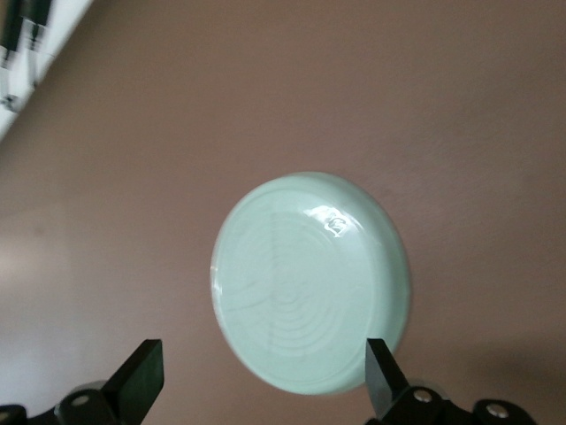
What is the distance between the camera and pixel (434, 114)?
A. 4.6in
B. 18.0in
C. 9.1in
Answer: C. 9.1in
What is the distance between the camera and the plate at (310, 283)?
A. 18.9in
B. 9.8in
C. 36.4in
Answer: B. 9.8in
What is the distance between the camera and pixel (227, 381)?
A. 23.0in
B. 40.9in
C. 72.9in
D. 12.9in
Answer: D. 12.9in
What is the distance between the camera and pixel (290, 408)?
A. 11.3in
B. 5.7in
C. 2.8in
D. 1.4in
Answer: A. 11.3in
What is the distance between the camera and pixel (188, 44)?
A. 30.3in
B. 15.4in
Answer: B. 15.4in
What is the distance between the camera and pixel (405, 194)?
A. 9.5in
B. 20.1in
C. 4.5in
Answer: A. 9.5in
